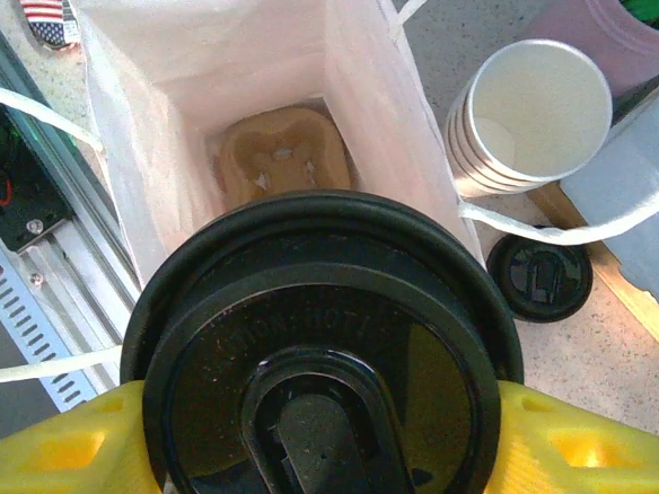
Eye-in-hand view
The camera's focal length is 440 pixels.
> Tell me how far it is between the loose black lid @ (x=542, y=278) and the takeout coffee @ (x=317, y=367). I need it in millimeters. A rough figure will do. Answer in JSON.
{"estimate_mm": 371}
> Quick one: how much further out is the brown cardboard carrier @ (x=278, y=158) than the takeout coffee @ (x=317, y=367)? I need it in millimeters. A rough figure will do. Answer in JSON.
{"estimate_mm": 344}
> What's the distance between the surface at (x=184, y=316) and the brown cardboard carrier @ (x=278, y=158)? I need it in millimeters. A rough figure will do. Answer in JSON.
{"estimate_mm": 357}
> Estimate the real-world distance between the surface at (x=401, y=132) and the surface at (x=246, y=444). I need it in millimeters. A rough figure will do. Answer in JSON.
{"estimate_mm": 168}
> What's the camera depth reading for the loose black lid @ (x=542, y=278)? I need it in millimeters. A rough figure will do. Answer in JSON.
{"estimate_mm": 394}
